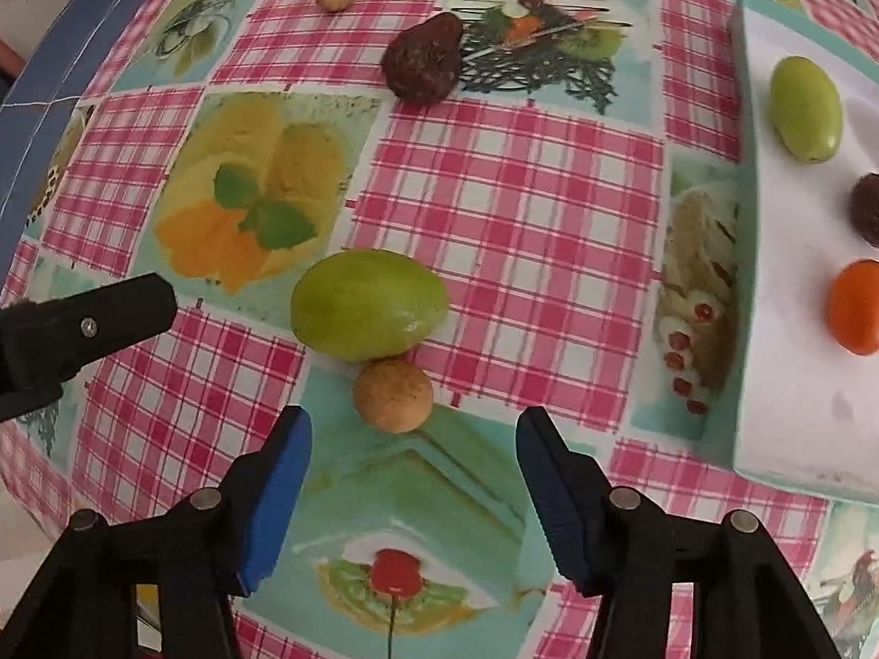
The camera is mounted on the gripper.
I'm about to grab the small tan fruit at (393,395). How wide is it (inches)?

I'd say 1.1 in.

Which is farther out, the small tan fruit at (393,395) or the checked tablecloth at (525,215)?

The checked tablecloth is further away.

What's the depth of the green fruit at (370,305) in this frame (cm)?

13.5 cm or so.

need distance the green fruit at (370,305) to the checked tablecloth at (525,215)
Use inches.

It comes to 2.9 in.

